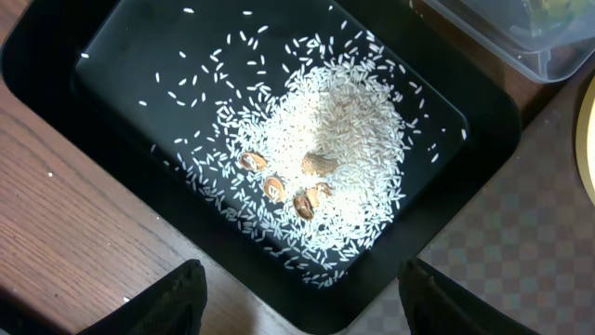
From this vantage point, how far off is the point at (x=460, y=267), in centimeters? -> Estimated at 22.0 cm.
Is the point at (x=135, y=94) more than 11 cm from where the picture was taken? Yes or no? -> yes
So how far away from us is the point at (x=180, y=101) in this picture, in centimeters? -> Maybe 21.5 cm.
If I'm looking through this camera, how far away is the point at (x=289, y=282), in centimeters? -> 22.1 cm from the camera.
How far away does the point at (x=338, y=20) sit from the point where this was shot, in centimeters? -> 20.4 cm, roughly.
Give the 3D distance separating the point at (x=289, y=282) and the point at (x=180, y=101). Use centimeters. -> It comes to 15.2 cm.
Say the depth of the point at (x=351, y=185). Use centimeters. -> Depth: 21.0 cm.
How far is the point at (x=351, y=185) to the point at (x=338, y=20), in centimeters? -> Approximately 11.3 cm.
